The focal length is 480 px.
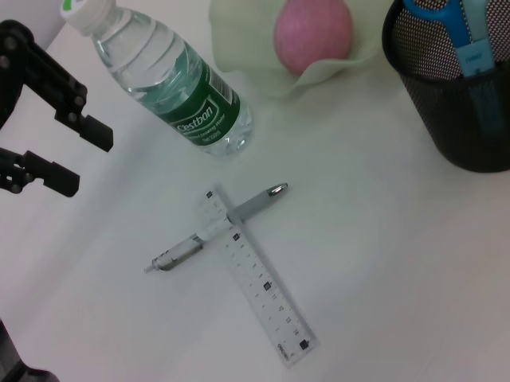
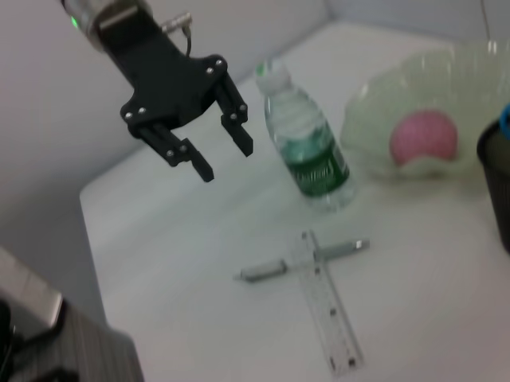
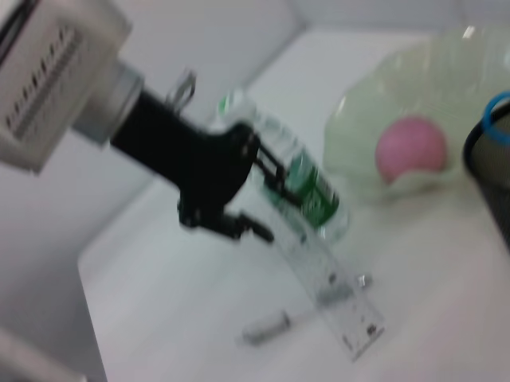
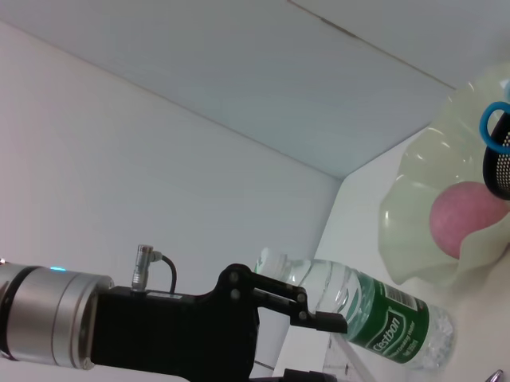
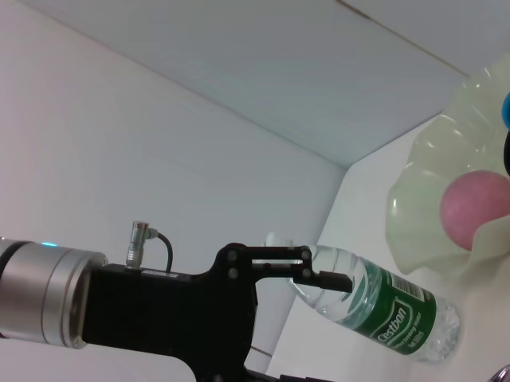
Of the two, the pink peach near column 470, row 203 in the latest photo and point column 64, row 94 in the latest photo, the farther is point column 64, row 94 in the latest photo.
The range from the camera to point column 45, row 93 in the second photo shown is 81.0cm.
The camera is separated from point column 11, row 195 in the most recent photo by 78.7cm.
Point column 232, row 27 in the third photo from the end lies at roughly 87.2cm from the camera.
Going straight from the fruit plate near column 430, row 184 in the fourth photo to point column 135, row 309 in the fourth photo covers 36.8cm.
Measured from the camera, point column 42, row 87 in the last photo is 83.1cm away.
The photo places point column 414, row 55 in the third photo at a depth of 54.5cm.
